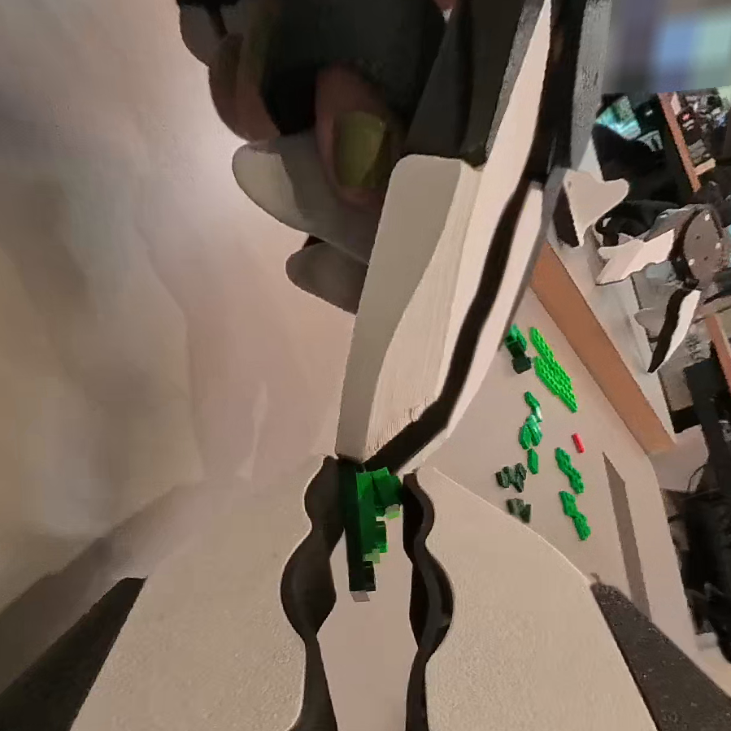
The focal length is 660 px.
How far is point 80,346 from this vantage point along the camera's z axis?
165mm

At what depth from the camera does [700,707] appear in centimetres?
6.8

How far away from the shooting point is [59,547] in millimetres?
134

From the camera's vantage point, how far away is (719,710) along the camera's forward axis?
0.067 meters

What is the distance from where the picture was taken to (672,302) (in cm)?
71.3
